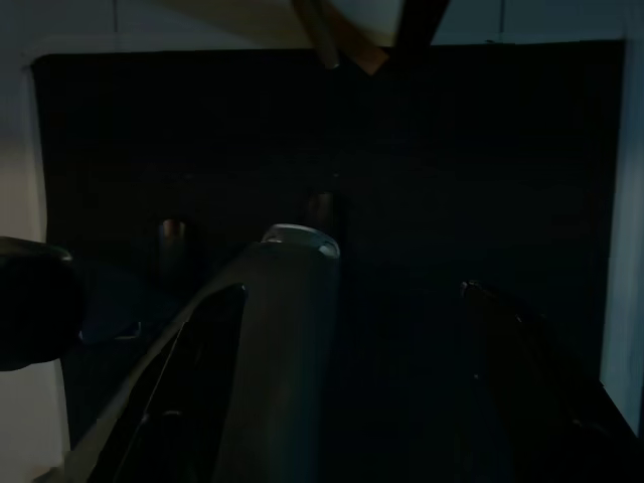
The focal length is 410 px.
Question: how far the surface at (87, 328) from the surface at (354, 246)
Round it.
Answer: 0.35 m

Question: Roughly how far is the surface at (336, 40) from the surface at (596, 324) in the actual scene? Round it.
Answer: 0.55 m

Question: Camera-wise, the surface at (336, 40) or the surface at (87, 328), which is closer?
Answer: the surface at (87, 328)

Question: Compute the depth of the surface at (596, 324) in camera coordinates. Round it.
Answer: 0.58 m

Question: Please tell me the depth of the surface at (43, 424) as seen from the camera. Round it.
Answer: 0.67 m

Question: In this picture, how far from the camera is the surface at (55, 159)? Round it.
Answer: 0.63 m

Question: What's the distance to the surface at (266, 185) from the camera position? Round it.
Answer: 0.59 m

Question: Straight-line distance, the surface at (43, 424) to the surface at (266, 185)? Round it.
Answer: 0.55 m

